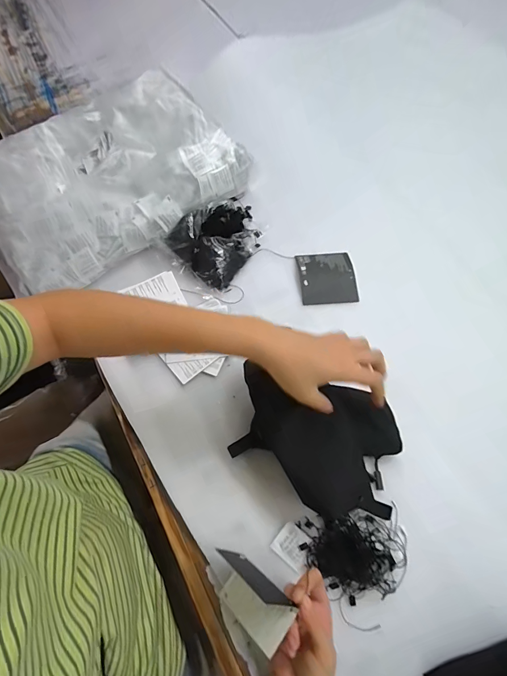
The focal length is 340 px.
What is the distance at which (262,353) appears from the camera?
33.4cm

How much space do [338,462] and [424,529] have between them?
0.389 m

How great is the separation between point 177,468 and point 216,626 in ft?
0.598

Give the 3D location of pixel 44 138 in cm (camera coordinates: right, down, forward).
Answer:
(-36.9, -34.5, 60.0)

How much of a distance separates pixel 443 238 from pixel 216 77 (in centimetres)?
62.5

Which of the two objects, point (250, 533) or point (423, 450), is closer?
point (250, 533)

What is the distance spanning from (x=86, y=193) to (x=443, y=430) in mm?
854

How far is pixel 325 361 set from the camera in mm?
340

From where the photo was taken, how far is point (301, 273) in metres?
0.589

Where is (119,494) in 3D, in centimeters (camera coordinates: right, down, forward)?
(-19.6, 22.9, 46.3)

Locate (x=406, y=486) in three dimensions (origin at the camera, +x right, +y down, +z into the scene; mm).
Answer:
(328, 328, 757)

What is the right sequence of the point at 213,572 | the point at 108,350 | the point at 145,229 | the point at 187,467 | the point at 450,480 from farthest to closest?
the point at 450,480
the point at 145,229
the point at 187,467
the point at 213,572
the point at 108,350

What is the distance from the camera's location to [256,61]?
815 millimetres

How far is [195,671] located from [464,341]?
2.659 feet

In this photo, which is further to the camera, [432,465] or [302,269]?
[432,465]

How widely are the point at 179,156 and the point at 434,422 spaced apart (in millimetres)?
754

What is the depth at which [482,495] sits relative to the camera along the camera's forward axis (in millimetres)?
698

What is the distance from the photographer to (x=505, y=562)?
607mm

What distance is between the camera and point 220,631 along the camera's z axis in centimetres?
35.6

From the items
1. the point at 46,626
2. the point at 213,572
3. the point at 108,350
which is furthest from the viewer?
the point at 213,572

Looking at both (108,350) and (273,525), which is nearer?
(108,350)

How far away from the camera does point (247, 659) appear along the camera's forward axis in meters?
0.348

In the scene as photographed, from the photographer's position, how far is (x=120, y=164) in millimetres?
570
